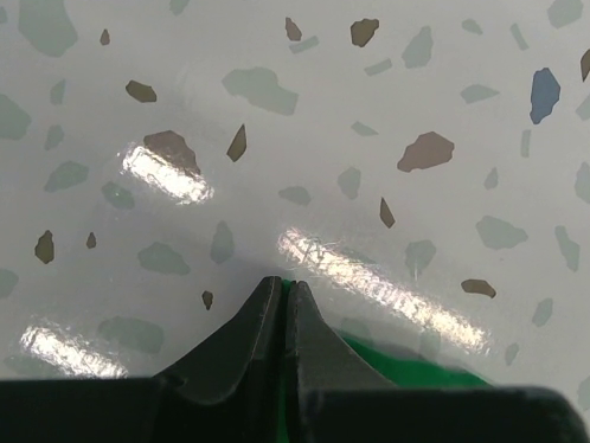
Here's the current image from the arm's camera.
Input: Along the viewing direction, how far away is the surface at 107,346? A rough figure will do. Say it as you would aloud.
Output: Six inches.
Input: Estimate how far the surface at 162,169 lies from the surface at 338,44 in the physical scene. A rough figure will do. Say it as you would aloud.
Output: Three inches.
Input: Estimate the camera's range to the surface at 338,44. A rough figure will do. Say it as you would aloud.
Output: Six inches.
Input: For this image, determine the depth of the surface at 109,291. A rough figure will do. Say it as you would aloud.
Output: Six inches.
